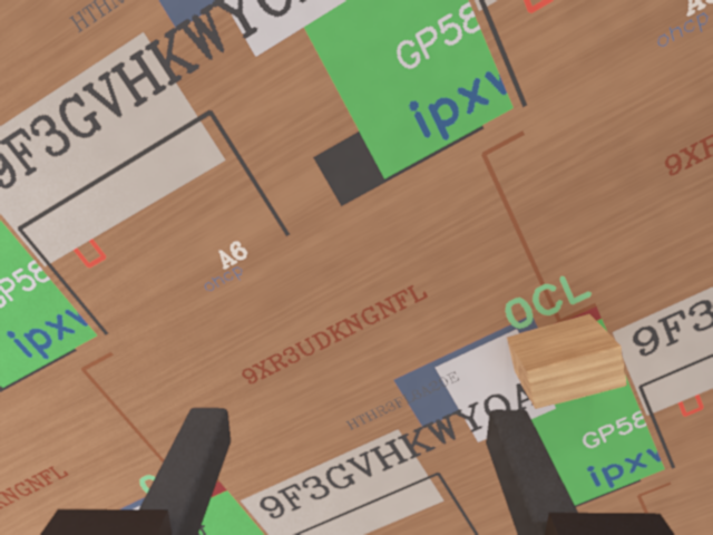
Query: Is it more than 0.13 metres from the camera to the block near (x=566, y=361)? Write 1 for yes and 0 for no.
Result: 1
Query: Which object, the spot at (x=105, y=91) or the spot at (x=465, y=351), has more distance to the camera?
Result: The spot at (x=465, y=351)
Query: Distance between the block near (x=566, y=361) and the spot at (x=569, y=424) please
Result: Around 0.076 metres
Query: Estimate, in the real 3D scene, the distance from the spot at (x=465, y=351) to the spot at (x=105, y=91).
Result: Around 0.218 metres
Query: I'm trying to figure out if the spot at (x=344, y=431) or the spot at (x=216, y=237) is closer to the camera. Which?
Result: The spot at (x=216, y=237)
